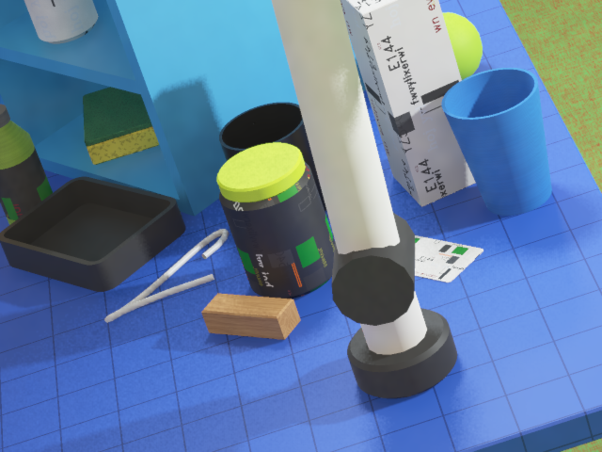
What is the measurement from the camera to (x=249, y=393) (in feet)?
6.67

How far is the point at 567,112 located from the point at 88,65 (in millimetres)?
1433

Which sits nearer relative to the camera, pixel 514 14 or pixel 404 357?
pixel 404 357

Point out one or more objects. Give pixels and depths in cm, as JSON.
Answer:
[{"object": "block", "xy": [251, 316], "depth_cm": 209.1}, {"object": "jar", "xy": [277, 220], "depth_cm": 209.6}]

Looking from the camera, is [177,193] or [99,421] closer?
[99,421]

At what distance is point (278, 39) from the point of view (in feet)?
7.73

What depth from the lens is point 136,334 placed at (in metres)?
2.17

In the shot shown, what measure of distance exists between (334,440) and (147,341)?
284 mm

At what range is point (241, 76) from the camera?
233.4cm

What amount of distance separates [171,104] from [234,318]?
0.28 meters

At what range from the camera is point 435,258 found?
83.84 inches

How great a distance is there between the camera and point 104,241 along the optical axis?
2.33 m

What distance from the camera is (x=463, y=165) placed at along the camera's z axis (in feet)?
7.25

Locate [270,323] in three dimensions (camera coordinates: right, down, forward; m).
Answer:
(-0.027, 0.086, 2.083)

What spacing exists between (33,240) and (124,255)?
0.514ft

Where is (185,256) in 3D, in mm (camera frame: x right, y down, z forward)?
(-111, 29, 2254)

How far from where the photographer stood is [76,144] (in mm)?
2505

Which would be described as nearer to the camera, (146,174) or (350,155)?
(350,155)
